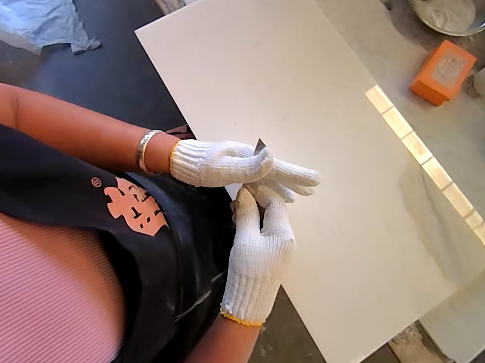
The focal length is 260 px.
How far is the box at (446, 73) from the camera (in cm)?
42.6
